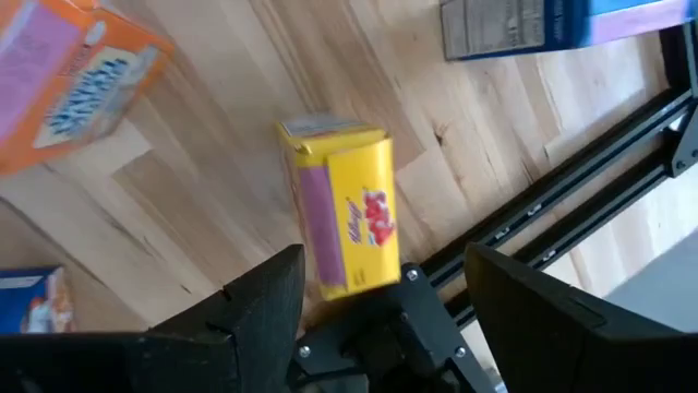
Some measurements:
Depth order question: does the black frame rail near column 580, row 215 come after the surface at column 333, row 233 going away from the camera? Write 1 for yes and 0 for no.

1

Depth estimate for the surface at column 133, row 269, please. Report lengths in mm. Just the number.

252

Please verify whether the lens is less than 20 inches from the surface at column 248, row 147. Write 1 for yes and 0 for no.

1

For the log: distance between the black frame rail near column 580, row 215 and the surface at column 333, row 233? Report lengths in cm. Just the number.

29.7

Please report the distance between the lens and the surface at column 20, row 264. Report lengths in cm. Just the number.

23.1

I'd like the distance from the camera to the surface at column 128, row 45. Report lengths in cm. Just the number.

14.8

